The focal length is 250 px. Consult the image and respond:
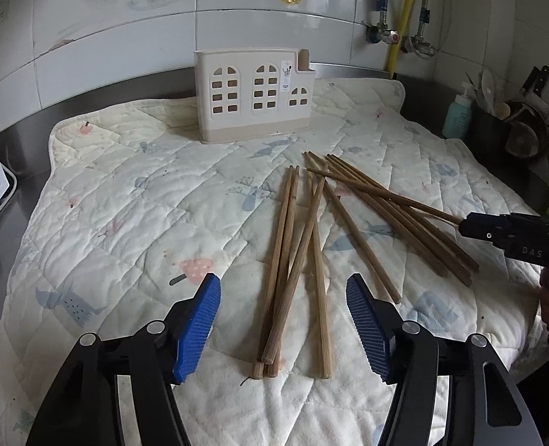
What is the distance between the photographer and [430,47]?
15.21 inches

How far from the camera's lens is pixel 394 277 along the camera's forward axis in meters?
0.18

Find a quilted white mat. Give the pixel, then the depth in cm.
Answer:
(120, 212), 23.2 cm

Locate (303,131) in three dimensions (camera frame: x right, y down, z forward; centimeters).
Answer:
(4.9, -15.6, 40.4)

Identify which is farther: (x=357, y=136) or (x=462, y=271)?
(x=357, y=136)

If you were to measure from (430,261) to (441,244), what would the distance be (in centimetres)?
3.6

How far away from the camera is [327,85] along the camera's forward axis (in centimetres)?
44.3

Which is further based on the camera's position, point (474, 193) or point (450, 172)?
point (450, 172)

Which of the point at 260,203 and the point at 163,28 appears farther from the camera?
the point at 163,28

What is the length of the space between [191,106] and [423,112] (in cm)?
64.1

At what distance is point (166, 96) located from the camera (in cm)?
36.3

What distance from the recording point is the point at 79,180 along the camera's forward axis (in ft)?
0.92

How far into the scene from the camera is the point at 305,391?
0.397ft

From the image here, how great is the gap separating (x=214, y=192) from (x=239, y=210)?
0.04 meters

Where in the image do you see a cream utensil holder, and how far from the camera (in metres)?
(255, 95), 0.333 metres

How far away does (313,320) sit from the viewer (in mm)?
158

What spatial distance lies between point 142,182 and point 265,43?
0.34 meters

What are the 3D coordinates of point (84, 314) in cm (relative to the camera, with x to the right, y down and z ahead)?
(-14.8, 7.2, 14.1)

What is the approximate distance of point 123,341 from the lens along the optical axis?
0.219 feet
